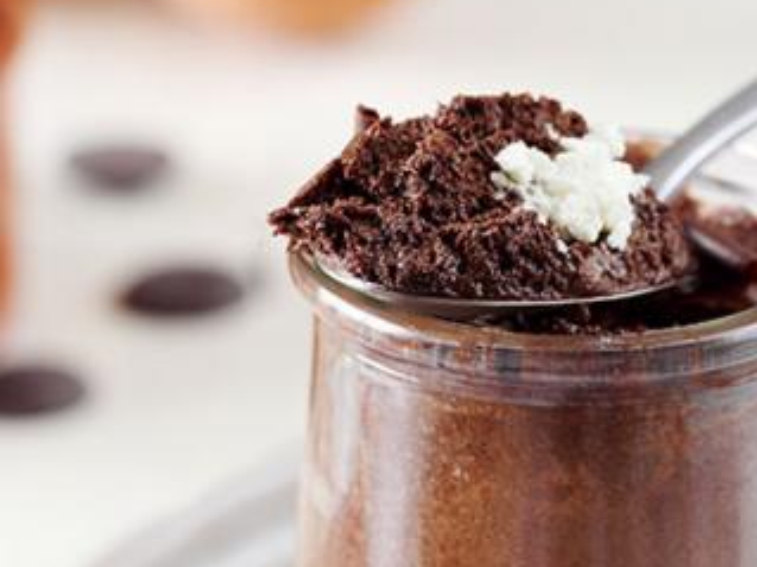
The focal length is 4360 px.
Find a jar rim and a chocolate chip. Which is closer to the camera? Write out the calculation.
Jar rim: pixel (670, 340), depth ≈ 41.5 cm
Chocolate chip: pixel (181, 292), depth ≈ 66.0 cm
Comparison: 41.5 < 66.0
Closer: jar rim
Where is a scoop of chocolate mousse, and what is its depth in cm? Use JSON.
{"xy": [490, 205], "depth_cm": 41.9}
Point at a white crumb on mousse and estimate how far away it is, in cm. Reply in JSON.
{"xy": [575, 186], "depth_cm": 42.0}
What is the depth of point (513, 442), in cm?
41.8
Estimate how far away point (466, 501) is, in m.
0.422
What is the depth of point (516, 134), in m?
0.426
